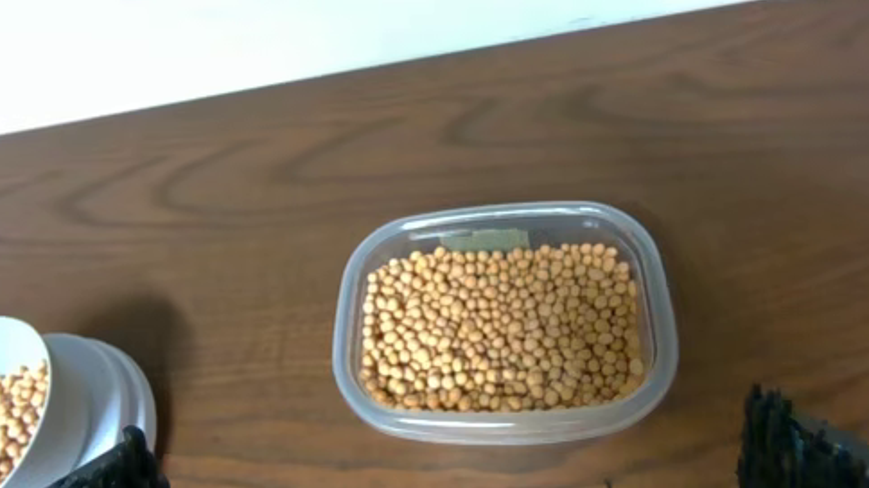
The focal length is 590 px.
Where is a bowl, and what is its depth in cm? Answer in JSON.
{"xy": [530, 223], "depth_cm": 30.8}
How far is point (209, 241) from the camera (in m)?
0.433
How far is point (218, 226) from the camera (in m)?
0.439
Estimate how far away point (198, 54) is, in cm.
48.2
